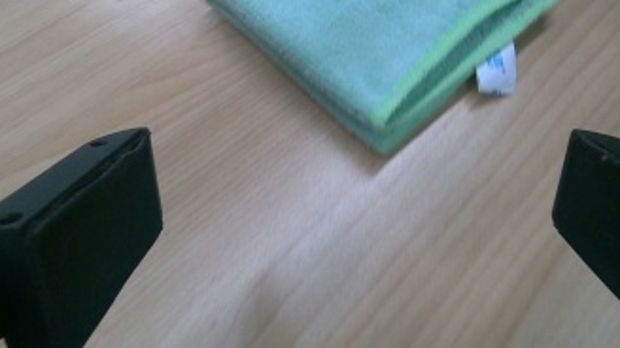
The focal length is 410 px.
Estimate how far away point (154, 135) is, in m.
0.18
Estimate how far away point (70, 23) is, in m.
0.21
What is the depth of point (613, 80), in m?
0.18
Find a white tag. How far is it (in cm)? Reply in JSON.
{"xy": [496, 72], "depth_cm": 17.6}
